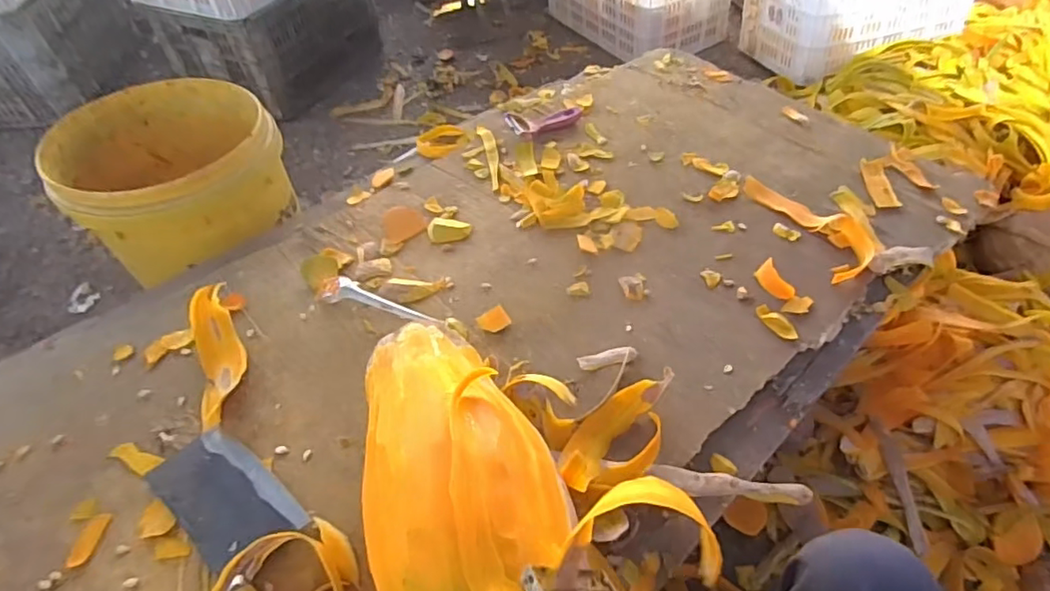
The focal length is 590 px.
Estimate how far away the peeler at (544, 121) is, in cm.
94.2
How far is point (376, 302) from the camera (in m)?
0.710
